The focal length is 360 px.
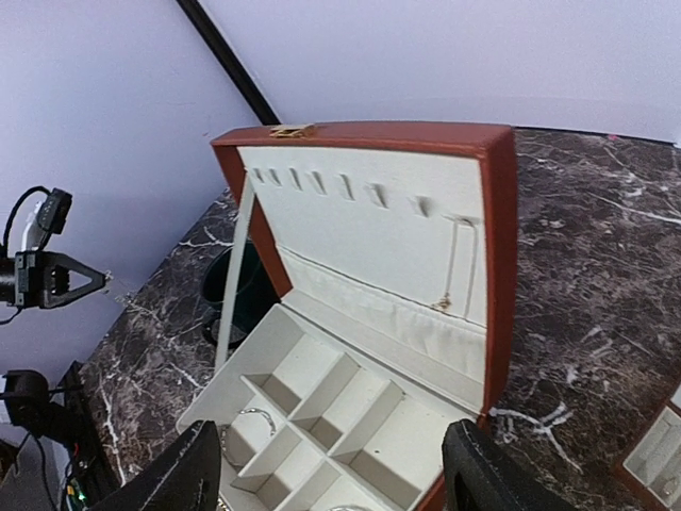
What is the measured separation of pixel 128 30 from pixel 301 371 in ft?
2.41

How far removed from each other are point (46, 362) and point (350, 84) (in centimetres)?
83.0

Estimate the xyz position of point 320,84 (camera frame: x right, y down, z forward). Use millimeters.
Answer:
(-19, -339, 668)

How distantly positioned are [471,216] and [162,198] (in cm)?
71.9

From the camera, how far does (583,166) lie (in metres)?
0.35

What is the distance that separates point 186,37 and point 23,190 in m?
0.47

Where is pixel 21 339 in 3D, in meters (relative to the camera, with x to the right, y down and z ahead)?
(-0.620, 0.166, 0.538)

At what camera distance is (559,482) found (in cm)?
19.0

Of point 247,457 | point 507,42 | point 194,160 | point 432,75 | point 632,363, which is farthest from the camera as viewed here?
point 194,160

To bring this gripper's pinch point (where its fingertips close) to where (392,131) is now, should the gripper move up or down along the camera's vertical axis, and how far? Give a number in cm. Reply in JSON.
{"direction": "up", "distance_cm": 11.0}

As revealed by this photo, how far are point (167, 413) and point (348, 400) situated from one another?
0.26 m

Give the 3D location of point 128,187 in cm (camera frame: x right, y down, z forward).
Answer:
(-41.6, -14.1, 66.4)

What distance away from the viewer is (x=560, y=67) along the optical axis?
1.193 feet

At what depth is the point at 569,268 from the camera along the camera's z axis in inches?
11.50

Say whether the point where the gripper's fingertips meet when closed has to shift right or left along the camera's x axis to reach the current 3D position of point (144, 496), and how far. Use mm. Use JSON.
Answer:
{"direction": "left", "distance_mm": 38}

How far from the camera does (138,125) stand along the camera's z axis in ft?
2.13

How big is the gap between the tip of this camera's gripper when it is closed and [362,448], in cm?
21.6

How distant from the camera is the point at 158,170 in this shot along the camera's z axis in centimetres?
70.4

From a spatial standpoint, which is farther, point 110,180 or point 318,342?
point 110,180

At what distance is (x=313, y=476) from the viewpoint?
0.25 meters

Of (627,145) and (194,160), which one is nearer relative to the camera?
(627,145)

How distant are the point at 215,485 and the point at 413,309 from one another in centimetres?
16.8

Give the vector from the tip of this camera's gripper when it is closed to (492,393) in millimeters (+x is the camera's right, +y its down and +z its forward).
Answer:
(96, 29, 99)

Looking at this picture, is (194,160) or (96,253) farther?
(194,160)

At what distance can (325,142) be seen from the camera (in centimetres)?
19.1

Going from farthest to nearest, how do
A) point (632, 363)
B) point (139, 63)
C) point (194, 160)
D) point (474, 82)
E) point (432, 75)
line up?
1. point (194, 160)
2. point (139, 63)
3. point (432, 75)
4. point (474, 82)
5. point (632, 363)

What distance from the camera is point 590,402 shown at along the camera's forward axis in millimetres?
214
